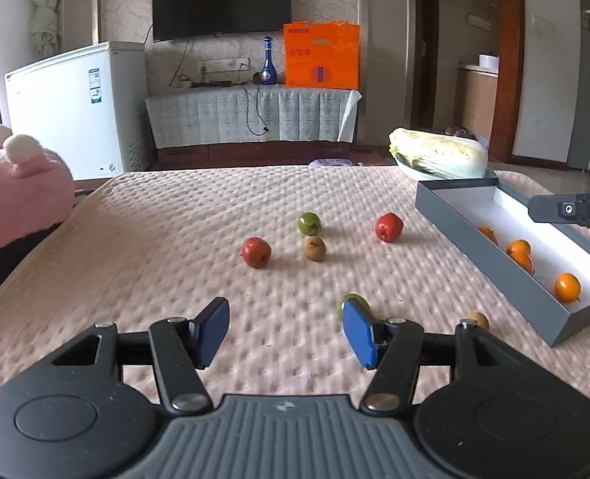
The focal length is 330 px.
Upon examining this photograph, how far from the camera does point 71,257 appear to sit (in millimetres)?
345

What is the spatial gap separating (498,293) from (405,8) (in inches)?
88.84

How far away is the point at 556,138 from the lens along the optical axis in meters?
2.243

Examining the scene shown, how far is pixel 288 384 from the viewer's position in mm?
222

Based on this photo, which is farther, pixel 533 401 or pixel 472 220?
pixel 472 220

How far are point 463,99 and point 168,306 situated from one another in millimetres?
3758

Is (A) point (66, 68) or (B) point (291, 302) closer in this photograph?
(B) point (291, 302)

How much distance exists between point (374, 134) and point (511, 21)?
1.649 m

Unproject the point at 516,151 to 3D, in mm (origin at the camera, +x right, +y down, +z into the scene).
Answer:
(1958, -759, 2325)

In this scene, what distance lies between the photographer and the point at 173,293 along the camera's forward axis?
0.307 metres

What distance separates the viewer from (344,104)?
1717 mm

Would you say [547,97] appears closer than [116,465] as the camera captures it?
No

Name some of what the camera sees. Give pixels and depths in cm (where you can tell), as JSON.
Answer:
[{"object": "plate", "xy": [414, 173]}, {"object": "grey box", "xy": [507, 278], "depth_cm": 28.9}, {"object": "pink plush toy", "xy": [12, 186], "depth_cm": 31.2}, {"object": "white freezer", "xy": [78, 107], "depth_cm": 142.0}]

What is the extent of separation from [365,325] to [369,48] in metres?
2.271

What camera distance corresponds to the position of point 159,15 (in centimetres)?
166.3

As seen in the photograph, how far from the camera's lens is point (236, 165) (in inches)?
74.97

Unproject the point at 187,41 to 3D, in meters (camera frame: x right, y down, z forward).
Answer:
(-0.728, -1.349, 1.847)

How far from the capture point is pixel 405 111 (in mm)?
2135
